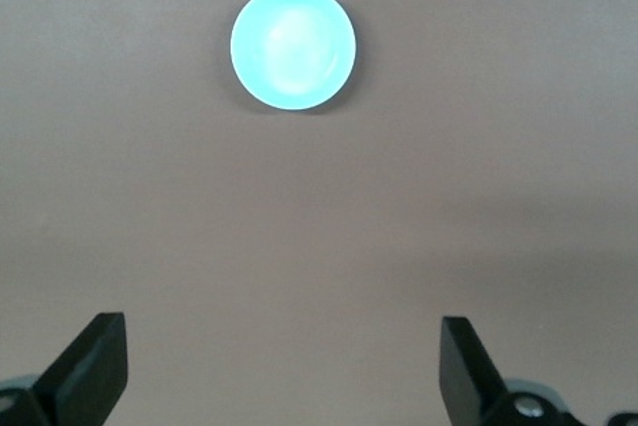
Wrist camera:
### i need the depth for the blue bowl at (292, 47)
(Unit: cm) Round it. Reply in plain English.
Roughly 54 centimeters.

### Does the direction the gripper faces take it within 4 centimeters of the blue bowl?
no

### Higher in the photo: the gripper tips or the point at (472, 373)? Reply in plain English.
In the photo, the gripper tips appear higher than the point at (472, 373).

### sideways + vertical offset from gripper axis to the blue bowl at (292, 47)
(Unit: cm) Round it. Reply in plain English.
You'd move 2 centimeters to the left and 10 centimeters up.

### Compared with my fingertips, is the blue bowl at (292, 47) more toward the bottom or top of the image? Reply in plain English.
The blue bowl at (292, 47) is closer to the top edge than the fingertips.

